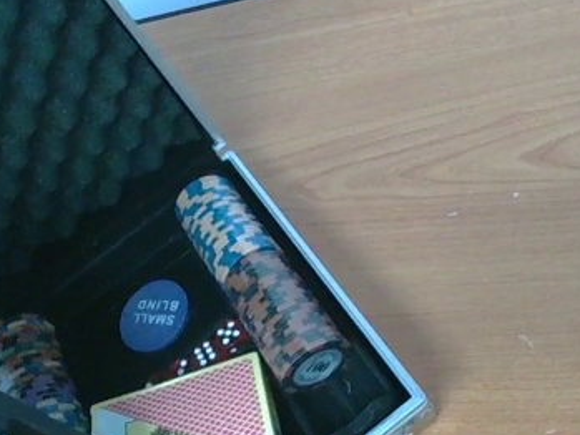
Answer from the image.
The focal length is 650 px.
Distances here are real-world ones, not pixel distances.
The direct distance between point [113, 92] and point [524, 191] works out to 23 centimeters.
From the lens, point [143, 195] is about 40 centimeters away.
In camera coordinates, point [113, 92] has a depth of 36 centimeters.
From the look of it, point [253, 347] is 34 centimeters from the camera.
